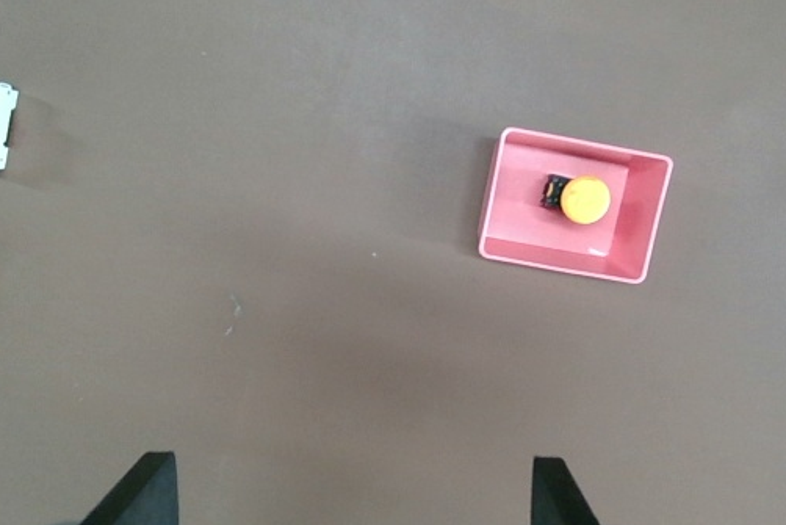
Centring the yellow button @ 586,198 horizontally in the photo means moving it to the left.
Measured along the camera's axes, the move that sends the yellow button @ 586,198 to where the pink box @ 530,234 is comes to 2.7 cm left, 2.7 cm down and 8.6 cm forward.
